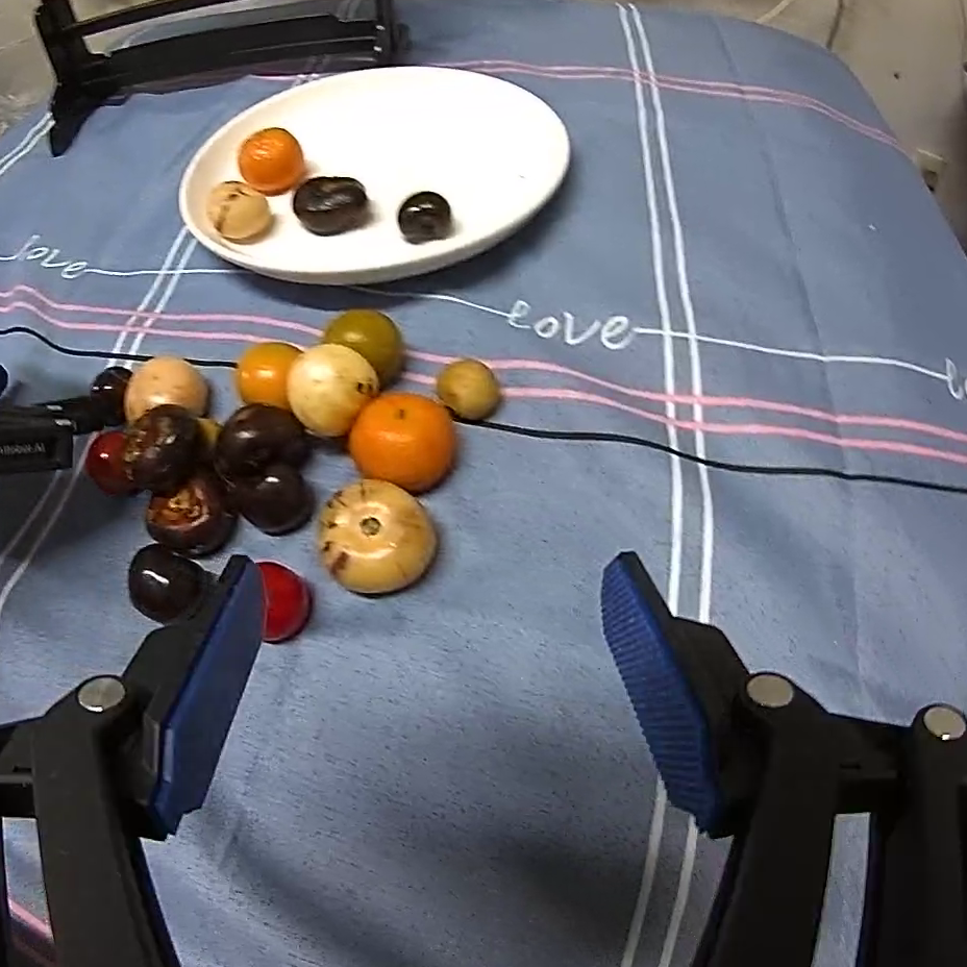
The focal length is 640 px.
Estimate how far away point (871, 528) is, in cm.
23.3
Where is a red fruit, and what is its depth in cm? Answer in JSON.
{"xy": [287, 594], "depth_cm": 23.3}
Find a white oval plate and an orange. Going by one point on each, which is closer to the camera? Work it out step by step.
White oval plate: pixel (472, 138), depth ≈ 43.3 cm
Orange: pixel (402, 439), depth ≈ 26.2 cm
Depths: 26.2 < 43.3
Closer to the camera: orange
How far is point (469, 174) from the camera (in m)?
0.412
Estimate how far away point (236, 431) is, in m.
0.263
